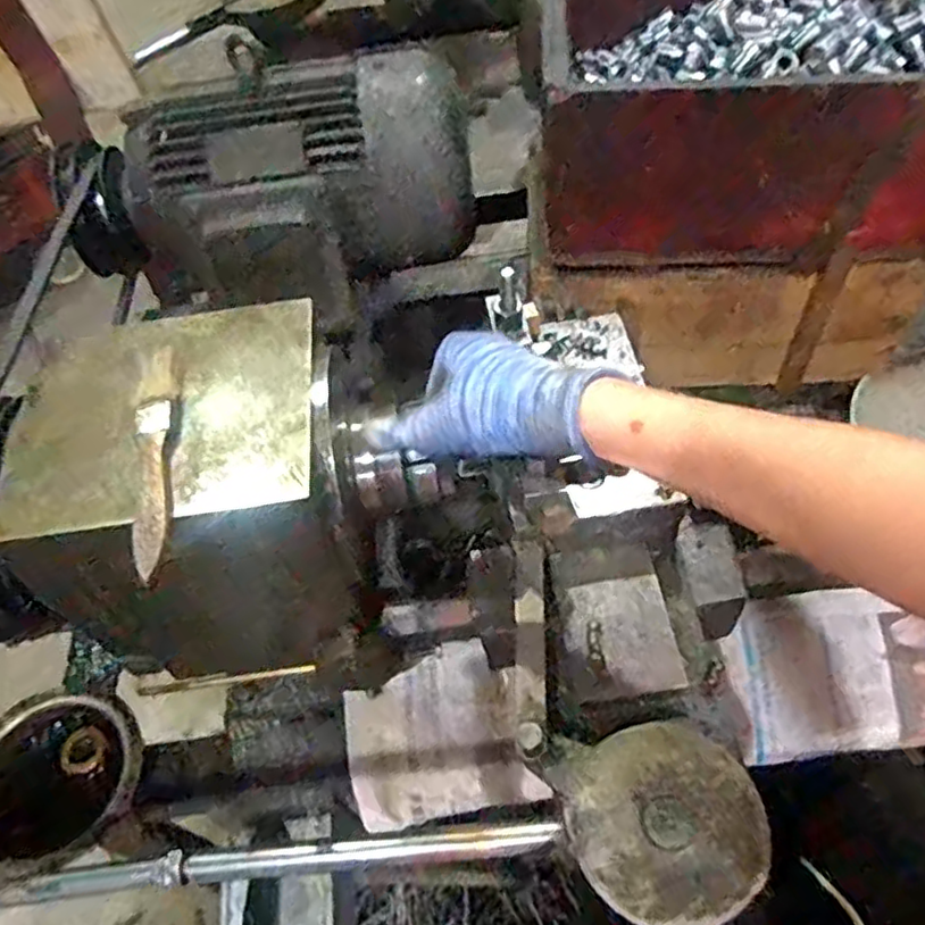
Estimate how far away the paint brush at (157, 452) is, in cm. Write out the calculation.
Edges: (159, 349), (145, 586)
Actual span parallel to the image plane ≈ 12.6 cm
Span in pixels = √((159 - 145)² + (586 - 349)²) = 237 px
Focal length ≈ 750 px
Distance from the camera = focal length × actual span / span in pixels = 750 × 12.6 / 237 = 39.9 cm
